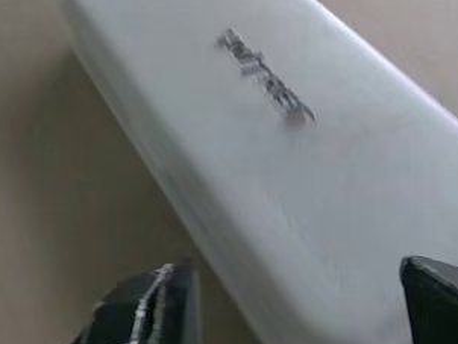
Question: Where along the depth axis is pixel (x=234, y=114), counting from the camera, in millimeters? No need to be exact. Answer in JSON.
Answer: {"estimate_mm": 184}

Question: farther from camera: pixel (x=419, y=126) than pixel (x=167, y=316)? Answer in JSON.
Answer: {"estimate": true}

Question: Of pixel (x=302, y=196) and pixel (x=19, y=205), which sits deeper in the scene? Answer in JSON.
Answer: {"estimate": "pixel (x=19, y=205)"}

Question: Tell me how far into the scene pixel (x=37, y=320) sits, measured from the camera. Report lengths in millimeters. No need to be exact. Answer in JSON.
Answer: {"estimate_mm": 172}

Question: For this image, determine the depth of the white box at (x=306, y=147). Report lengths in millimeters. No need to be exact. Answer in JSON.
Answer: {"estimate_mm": 170}

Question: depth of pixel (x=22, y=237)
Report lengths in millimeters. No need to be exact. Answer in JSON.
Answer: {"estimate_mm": 192}

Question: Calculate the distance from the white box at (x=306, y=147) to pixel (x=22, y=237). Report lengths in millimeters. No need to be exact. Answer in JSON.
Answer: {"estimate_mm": 96}

